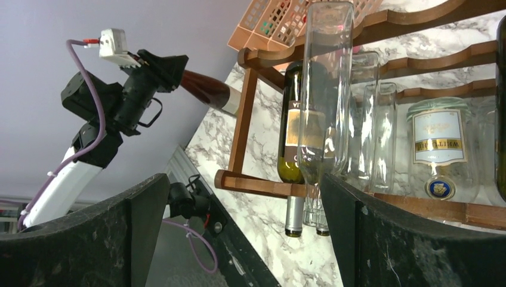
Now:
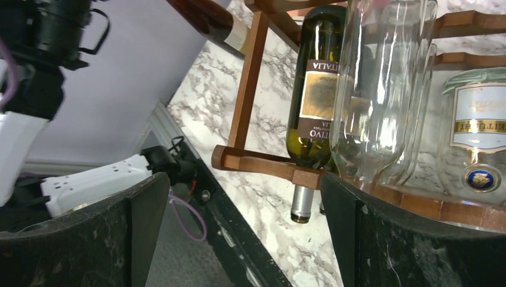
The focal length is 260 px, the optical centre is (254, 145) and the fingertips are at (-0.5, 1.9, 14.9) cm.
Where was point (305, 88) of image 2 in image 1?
[288, 123]
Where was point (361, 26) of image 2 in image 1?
[322, 72]
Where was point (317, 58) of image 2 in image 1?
[296, 99]
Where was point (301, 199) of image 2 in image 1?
[292, 214]
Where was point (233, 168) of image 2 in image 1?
[231, 186]
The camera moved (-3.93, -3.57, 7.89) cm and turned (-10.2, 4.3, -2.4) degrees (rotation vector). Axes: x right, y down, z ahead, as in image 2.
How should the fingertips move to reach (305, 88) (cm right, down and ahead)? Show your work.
Same point in image 1: (288, 123)
Lens distortion: small
Corrected for the turn = (288, 123) rotated by (10.2, -4.3, 2.4) degrees = (271, 77)
Parallax in x = 271 − 305 = -34 px
Pixels from centre = 271 − 254 = 17 px
Depth = (focal length × move right − pixels from centre × move ahead) / parallax = (260 × (-3.93) − 17 × 7.89) / (-34) = (-1021.8 − 134.13) / (-34) = -1155.93 / (-34) = 34.0 cm
Right of the camera = (x − centre x) × depth / focal length = (305 − 254) × 34.0 / 260 = 6.7 cm
Down from the camera = (y − centre y) × depth / focal length = (88 − 145) × 34.0 / 260 = -7.5 cm
From the fingertips = (right, down, depth) − fingertips = (6.7, -7.5, 34.0) − (-0.5, 1.9, 14.9) = (7.2, -9.4, 19.1) cm
Between the fingers? no
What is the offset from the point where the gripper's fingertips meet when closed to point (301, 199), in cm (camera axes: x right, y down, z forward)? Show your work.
Same point in image 1: (292, 214)
Lens distortion: small
Corrected for the turn = (292, 214) rotated by (10.2, -4.3, 2.4) degrees = (269, 167)
Parallax in x = 269 − 301 = -32 px
Pixels from centre = 269 − 254 = 15 px
Depth = (focal length × move right − pixels from centre × move ahead) / parallax = (260 × (-3.93) − 15 × 7.89) / (-32) = (-1021.8 − 118.35) / (-32) = -1140.15 / (-32) = 35.6 cm
Right of the camera = (x − centre x) × depth / focal length = (301 − 254) × 35.6 / 260 = 6.4 cm
Down from the camera = (y − centre y) × depth / focal length = (199 − 145) × 35.6 / 260 = 7.4 cm
From the fingertips = (right, down, depth) − fingertips = (6.4, 7.4, 35.6) − (-0.5, 1.9, 14.9) = (6.9, 5.5, 20.7) cm
Between the fingers? no
